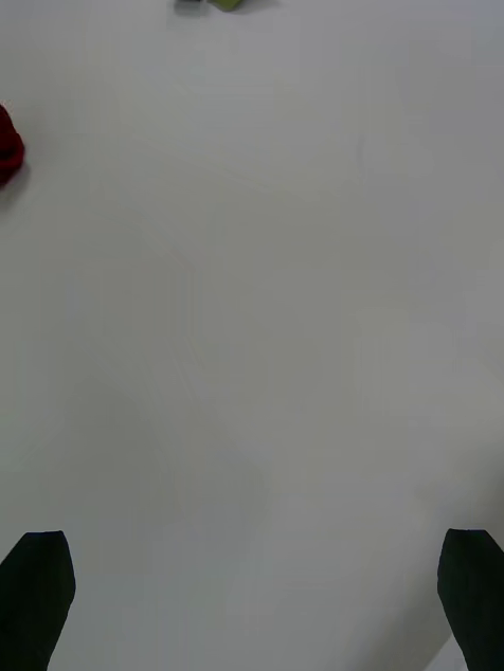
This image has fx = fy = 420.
lens-to-point at (x=75, y=264) distance (m) = 0.354
nearer to lens (the point at (x=181, y=399) / the point at (x=378, y=445)) = point at (x=378, y=445)
d(the point at (x=329, y=157), the point at (x=412, y=449)) (m) = 0.204
range the point at (x=75, y=264) to the point at (x=20, y=54) (m) = 0.285
true distance the point at (x=462, y=592) to the point at (x=181, y=399) (m) = 0.225
farther from camera (the point at (x=412, y=449) vs the point at (x=20, y=54)) = point at (x=20, y=54)
the point at (x=462, y=592) camera depth (m) = 0.088
the point at (x=329, y=157) depth value (m) = 0.296
